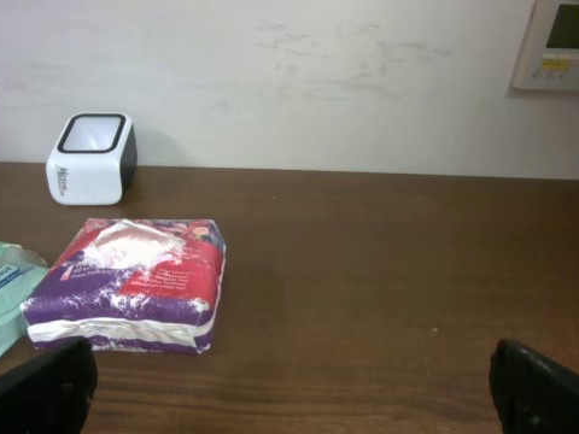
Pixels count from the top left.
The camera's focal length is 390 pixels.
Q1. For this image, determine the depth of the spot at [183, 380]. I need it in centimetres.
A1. 28.3 cm.

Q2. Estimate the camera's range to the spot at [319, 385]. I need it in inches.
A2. 11.2 in.

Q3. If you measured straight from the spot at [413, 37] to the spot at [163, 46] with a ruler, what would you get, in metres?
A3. 0.348 m.

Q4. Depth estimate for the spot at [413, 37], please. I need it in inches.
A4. 21.3 in.

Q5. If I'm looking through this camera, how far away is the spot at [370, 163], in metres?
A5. 0.631 m.

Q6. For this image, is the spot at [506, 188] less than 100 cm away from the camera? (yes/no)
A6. Yes.

